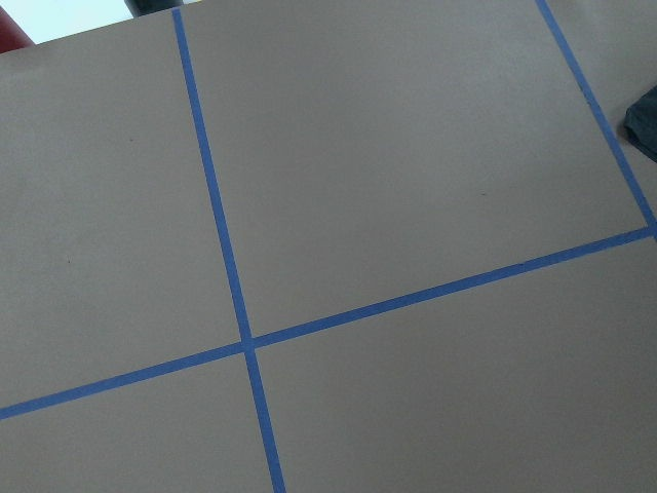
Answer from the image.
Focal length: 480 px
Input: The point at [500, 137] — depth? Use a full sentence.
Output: The camera is separated from the point at [500, 137] by 19.4 in.
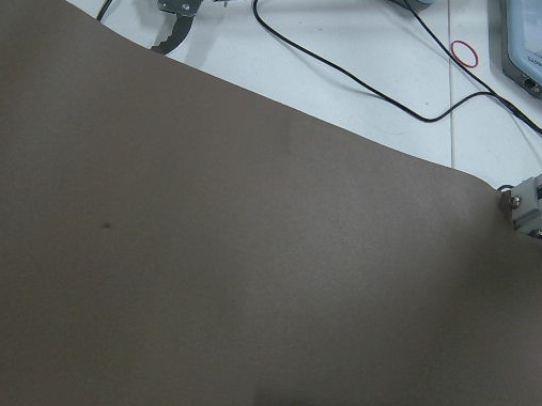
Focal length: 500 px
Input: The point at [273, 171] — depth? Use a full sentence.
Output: The camera is separated from the point at [273, 171] by 11.5 in.
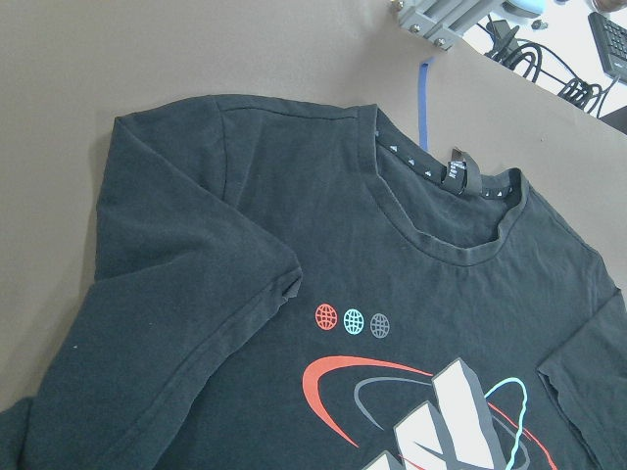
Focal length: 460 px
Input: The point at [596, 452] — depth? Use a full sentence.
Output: The camera is separated from the point at [596, 452] by 16.3 in.
